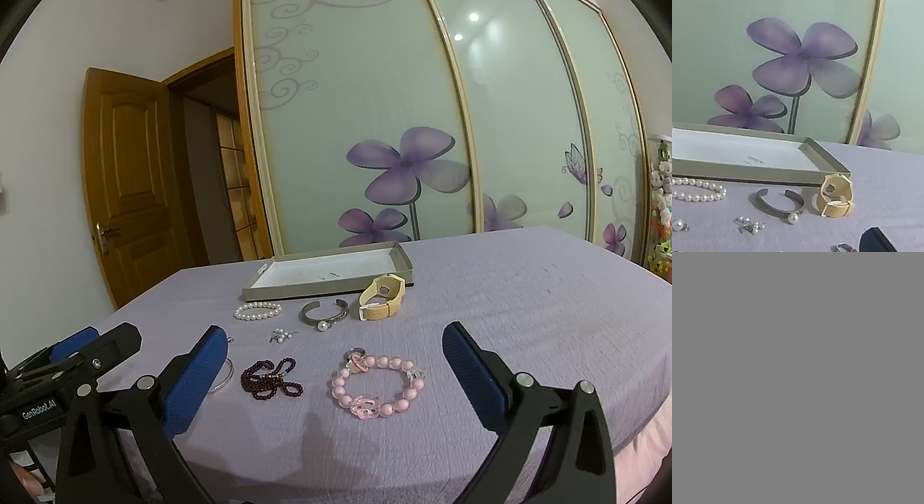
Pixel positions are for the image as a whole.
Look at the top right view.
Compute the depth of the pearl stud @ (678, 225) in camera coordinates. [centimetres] Its depth is about 26.4 cm.
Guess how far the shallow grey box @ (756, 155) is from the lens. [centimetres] Its depth is about 52.8 cm.
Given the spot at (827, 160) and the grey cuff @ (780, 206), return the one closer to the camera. Closer: the grey cuff @ (780, 206)
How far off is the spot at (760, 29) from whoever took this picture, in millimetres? The spot at (760, 29) sits about 943 mm away.
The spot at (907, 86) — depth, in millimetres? Maybe 1255 mm.
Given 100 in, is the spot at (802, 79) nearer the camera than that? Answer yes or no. yes
